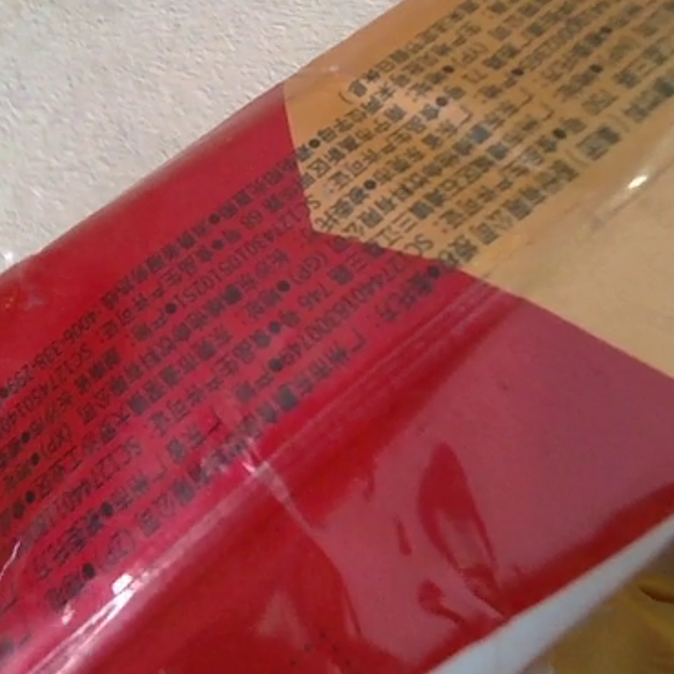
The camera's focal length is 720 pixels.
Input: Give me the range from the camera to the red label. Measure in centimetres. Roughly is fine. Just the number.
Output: 5
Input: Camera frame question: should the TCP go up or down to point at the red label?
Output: up
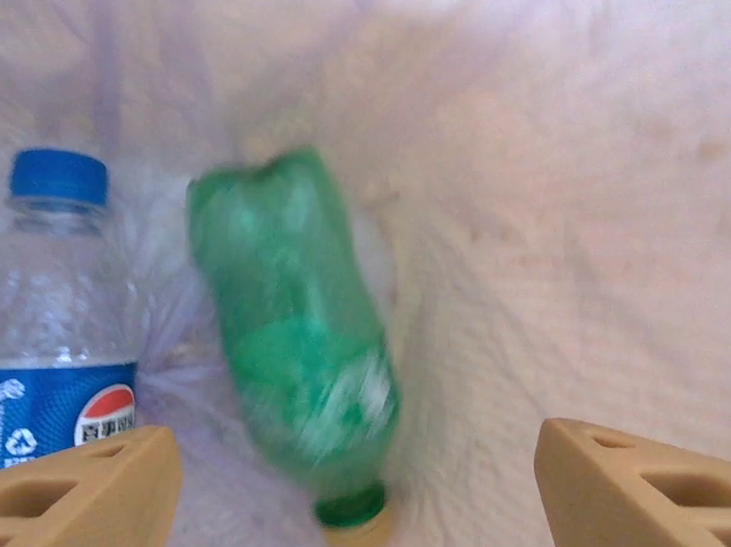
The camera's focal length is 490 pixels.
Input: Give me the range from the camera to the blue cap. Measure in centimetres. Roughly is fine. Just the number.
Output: 17
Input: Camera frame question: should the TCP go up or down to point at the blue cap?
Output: up
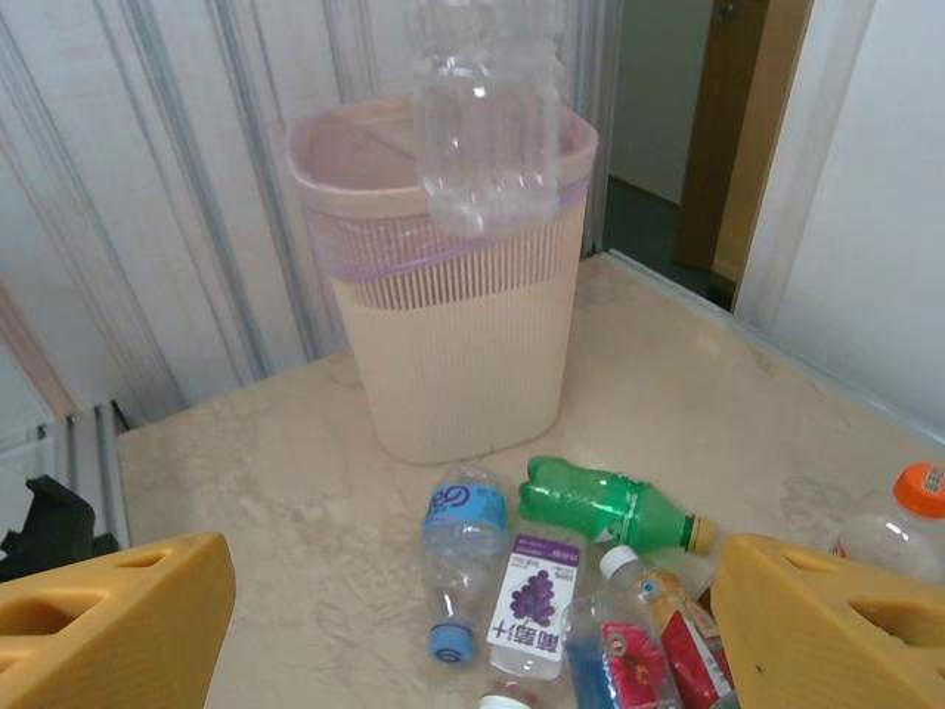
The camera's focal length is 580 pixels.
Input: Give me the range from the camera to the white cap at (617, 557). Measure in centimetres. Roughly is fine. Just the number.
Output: 45
